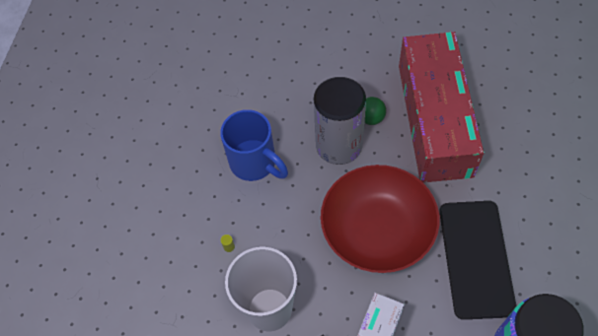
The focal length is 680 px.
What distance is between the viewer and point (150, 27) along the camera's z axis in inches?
42.22

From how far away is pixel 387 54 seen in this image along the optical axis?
1.024m

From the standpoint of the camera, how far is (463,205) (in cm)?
89.3

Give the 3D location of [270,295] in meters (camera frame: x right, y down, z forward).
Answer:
(-0.036, 0.161, 0.851)

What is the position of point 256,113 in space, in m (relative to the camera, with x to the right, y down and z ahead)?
(-0.057, -0.072, 0.894)

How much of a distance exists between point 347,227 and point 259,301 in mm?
152

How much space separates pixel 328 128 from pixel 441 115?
153mm

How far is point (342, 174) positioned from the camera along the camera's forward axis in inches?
36.69

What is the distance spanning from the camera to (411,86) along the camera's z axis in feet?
3.026

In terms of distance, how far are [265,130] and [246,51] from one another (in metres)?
0.182

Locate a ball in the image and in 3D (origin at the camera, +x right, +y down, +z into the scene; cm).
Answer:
(374, 110), at (10.4, -7.9, 93.5)

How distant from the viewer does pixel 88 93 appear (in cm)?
101.8

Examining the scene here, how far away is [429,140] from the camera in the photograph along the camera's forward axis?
0.871m

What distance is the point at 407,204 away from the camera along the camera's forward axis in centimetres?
89.7

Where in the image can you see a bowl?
(380, 219)

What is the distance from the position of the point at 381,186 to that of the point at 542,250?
220 millimetres
